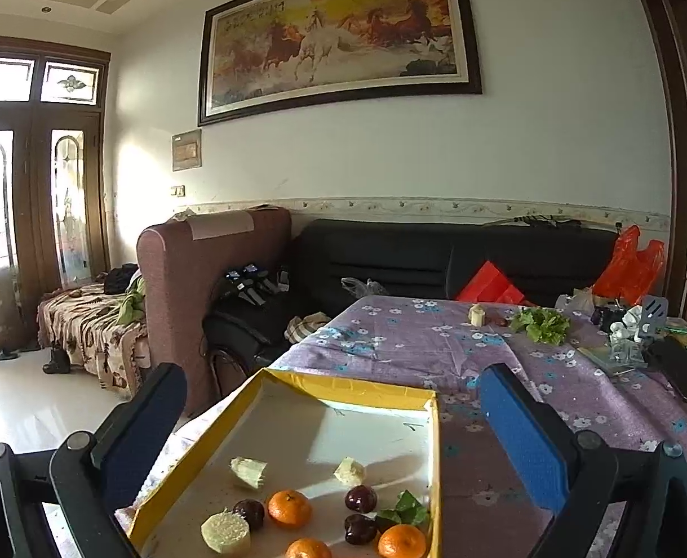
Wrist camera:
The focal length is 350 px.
the spot at pixel column 461, row 131 depth estimate: 1.68 m
closest to lens, the spot at pixel column 54, row 190 or the spot at pixel column 503, row 93: the spot at pixel column 503, row 93
depth of the spot at pixel column 432, row 254: 1.64 m
measured distance the spot at pixel column 514, row 311 to the spot at pixel column 503, row 93: 1.42 m
depth of the spot at pixel column 166, row 346: 1.34 m
the spot at pixel column 403, row 248 depth (from camera): 1.69 m
